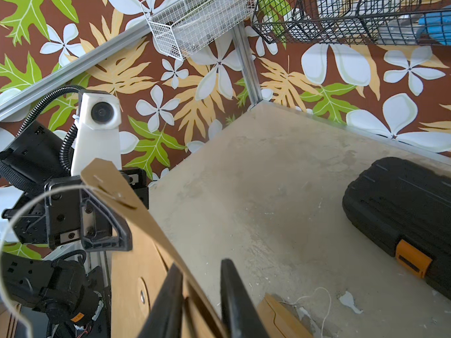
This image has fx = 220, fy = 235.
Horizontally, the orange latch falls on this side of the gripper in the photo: right
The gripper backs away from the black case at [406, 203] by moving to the left.
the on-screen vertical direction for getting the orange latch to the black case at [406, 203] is up
